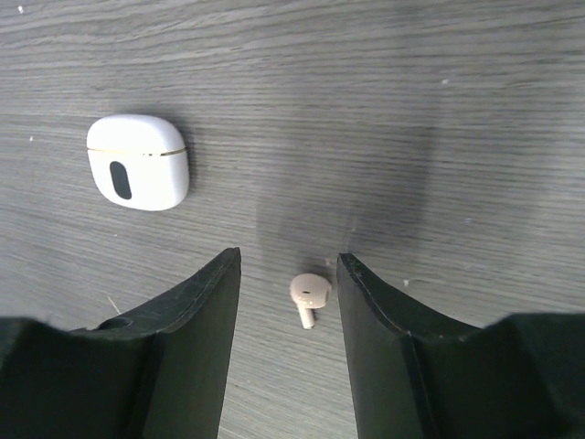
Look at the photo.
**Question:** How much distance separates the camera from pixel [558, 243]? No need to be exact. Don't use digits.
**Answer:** Five inches.

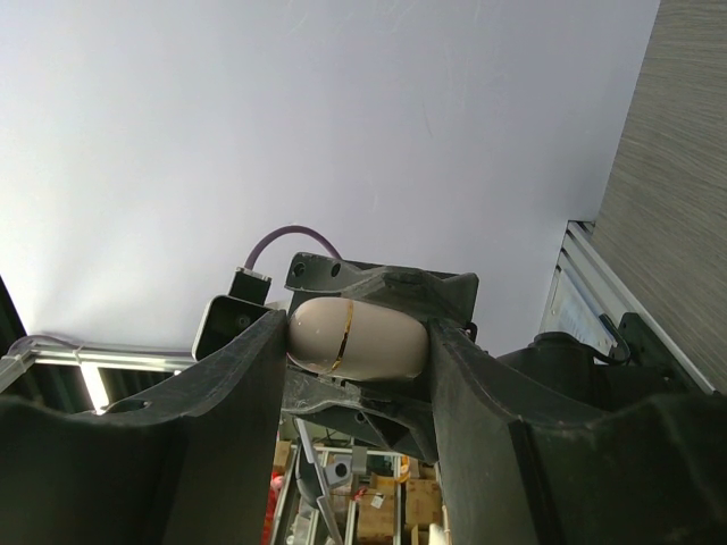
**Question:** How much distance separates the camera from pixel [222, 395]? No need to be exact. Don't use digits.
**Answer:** Three inches.

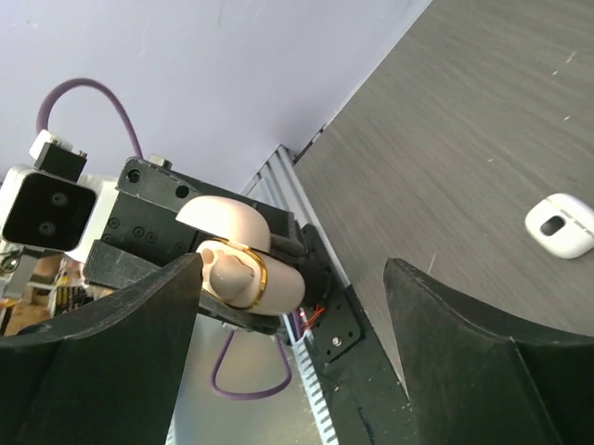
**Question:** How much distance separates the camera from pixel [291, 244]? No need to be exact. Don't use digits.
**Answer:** Six inches.

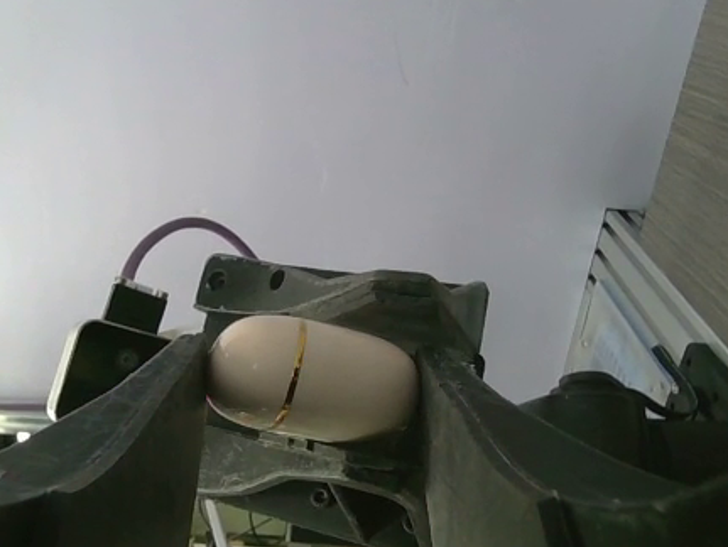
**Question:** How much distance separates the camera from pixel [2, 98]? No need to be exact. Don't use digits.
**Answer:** Twenty-three inches.

